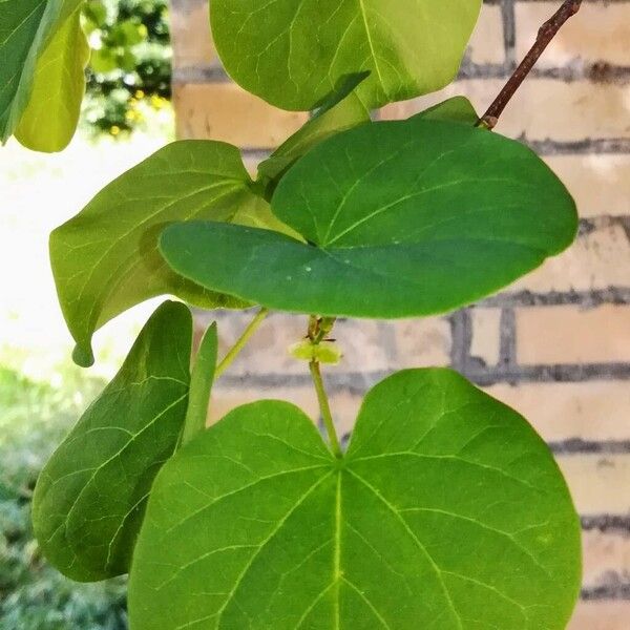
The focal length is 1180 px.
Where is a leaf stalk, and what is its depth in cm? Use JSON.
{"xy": [242, 341], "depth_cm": 30.9}
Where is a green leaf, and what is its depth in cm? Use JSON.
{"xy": [362, 521], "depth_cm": 26.3}
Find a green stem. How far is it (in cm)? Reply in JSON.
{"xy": [326, 408], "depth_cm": 28.8}
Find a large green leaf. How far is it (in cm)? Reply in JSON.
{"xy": [391, 226], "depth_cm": 24.5}
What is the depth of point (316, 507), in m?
0.267
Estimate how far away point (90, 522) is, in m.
0.307
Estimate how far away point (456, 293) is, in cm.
21.1
